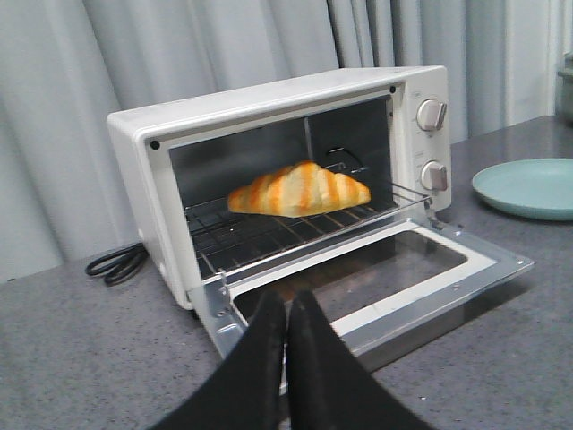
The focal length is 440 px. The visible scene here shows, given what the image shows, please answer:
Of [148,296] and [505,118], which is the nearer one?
[148,296]

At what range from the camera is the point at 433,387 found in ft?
1.088

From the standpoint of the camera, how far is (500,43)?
0.917 m

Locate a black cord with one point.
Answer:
[116,263]

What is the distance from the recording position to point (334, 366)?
7.7 cm

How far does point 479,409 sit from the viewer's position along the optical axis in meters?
0.307

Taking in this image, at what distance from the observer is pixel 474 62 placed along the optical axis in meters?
0.908

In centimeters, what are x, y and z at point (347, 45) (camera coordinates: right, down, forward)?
(10.5, -26.4, 76.9)

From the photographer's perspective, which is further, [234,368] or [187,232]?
[187,232]

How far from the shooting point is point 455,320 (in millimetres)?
390

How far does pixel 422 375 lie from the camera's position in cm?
34.4

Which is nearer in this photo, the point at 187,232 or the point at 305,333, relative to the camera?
the point at 305,333

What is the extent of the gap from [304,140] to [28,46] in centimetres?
38.0

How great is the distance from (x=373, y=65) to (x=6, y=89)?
58.1 cm

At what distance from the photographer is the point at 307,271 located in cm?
51.0

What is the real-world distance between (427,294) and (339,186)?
0.140 metres

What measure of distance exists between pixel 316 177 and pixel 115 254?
1.058 ft

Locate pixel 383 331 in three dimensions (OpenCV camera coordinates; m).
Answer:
(0.075, 0.105, 0.346)
